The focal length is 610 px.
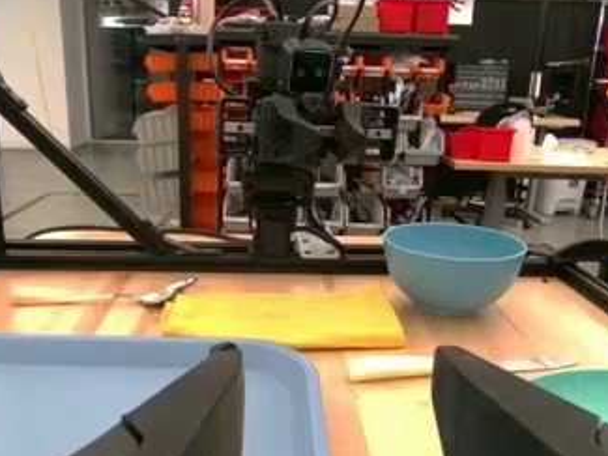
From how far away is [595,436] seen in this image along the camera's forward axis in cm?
7.0

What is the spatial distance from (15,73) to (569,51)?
4.552m

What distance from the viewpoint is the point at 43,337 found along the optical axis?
50.0 centimetres

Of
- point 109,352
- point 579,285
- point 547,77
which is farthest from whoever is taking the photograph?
point 547,77

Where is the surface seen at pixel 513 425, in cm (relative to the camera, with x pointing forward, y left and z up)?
(7.5, -2.6, -2.5)

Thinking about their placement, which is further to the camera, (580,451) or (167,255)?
(167,255)

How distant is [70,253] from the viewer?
76.7 centimetres

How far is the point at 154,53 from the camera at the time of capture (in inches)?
105.20

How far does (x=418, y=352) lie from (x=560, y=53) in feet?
15.668

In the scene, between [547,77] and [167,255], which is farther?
[547,77]

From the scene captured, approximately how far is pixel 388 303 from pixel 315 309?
3.12 inches

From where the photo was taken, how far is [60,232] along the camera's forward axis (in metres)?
0.846

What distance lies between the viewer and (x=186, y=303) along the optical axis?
0.633 metres

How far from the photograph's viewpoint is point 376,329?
0.576 meters

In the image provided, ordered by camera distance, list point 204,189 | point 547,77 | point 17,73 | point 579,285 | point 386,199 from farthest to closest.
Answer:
point 17,73 → point 547,77 → point 204,189 → point 386,199 → point 579,285

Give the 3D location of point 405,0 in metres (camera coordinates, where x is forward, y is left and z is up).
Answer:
(2.298, -0.368, 0.834)

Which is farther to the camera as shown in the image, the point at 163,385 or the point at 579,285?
the point at 579,285

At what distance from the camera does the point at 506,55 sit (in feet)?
15.597

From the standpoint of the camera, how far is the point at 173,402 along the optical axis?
0.254ft

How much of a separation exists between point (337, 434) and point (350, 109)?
0.311 metres

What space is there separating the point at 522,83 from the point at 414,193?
287.3 centimetres

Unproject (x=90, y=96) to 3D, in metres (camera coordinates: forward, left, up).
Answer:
(5.341, 1.894, 1.162)

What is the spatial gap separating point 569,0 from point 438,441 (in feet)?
16.449
